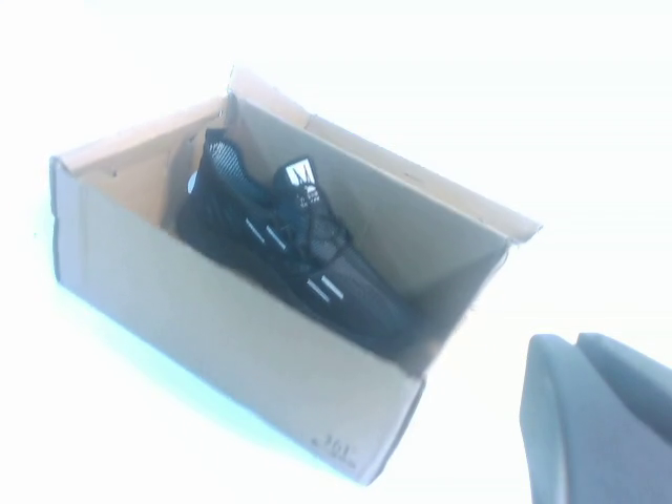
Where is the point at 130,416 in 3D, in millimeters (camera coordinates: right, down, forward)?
(-140, 112, 454)

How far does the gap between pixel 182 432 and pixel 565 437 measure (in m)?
0.412

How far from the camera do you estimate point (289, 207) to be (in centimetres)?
55.0

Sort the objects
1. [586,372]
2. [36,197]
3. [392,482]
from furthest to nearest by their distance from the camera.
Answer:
[36,197]
[392,482]
[586,372]

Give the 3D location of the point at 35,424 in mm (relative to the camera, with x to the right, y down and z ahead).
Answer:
(-198, 112, 432)

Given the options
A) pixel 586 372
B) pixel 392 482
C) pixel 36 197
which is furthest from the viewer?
pixel 36 197

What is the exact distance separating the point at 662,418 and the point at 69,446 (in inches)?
16.28

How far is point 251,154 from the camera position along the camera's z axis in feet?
2.099

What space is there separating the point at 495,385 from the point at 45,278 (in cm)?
40.2

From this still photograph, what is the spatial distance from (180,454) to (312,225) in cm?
21.5

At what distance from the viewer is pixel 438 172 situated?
0.822 metres

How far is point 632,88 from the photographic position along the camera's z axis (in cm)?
66.5

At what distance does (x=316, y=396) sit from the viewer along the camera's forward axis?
1.408ft

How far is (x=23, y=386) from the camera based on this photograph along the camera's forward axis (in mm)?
453

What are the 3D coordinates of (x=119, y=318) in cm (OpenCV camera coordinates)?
(-16.8, 4.8, 51.5)

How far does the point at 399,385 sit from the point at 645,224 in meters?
0.476

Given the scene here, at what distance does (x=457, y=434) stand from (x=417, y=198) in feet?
0.663

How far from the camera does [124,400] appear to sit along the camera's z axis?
46.3 cm

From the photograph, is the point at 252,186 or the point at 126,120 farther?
the point at 126,120

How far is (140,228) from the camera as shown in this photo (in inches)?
17.59

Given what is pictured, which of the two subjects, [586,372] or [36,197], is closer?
[586,372]

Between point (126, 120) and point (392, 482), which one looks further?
point (126, 120)

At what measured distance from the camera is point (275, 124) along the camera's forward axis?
60.8cm
